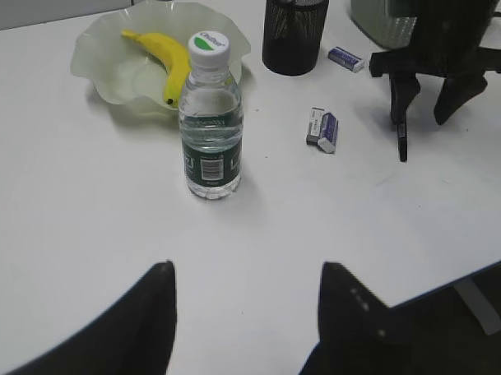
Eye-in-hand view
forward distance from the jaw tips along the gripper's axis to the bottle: 23 cm.
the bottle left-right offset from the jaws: Left by 3 cm.
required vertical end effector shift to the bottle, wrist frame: Up by 1 cm.
